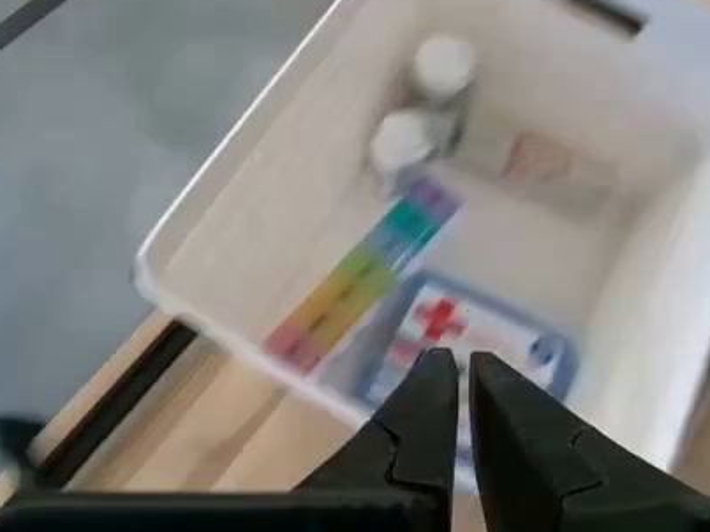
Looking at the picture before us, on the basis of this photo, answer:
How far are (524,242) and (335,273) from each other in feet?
0.609

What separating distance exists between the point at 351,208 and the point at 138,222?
1.053m

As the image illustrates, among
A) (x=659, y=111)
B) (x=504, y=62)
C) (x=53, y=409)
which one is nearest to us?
(x=659, y=111)

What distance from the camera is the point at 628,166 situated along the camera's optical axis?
508 mm

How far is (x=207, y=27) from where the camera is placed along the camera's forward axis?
1711 millimetres

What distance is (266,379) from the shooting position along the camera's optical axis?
505 millimetres

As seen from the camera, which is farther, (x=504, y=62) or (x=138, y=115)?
(x=138, y=115)

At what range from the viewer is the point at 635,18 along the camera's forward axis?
0.408m

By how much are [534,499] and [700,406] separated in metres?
0.533

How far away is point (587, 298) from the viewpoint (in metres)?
0.522

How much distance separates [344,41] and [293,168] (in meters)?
0.103

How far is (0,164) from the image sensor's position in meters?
1.526

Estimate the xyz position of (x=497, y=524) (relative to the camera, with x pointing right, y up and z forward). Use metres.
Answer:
(0.021, -0.037, 0.080)

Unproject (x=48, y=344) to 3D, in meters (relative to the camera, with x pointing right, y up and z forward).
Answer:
(-0.683, -0.177, 1.349)

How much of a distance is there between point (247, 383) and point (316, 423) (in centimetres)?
6.9

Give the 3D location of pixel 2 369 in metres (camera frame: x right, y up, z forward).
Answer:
(-0.768, -0.228, 1.327)

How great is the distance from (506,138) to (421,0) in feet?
0.488

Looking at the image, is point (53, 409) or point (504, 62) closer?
point (504, 62)

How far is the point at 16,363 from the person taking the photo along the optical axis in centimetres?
133.2

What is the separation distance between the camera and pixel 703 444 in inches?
18.88

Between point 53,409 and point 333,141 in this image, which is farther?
point 53,409

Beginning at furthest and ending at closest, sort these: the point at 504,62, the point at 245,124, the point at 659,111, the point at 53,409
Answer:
the point at 53,409 > the point at 504,62 > the point at 659,111 > the point at 245,124

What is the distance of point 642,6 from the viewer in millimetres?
398
